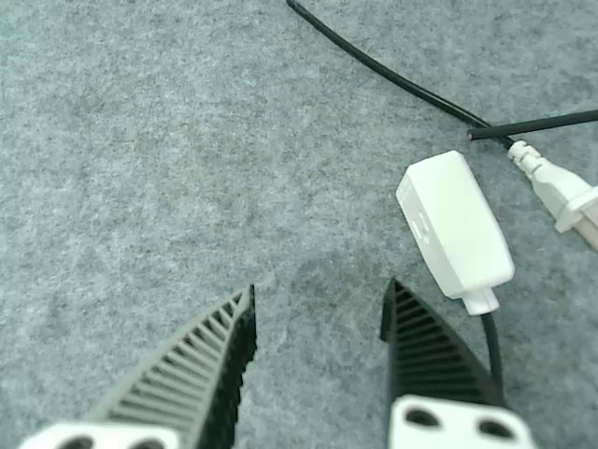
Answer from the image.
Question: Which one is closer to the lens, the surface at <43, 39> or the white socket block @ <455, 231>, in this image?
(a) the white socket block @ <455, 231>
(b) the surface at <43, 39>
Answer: (a) the white socket block @ <455, 231>

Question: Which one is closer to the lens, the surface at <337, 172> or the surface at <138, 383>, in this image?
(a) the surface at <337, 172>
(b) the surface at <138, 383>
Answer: (b) the surface at <138, 383>

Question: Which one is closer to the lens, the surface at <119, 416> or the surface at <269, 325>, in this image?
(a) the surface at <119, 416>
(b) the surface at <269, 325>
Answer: (a) the surface at <119, 416>

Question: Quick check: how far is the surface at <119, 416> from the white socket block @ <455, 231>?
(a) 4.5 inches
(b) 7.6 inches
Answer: (a) 4.5 inches

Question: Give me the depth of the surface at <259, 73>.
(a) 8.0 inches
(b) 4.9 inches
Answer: (a) 8.0 inches

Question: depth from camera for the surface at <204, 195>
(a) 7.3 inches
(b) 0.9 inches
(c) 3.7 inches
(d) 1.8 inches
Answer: (a) 7.3 inches

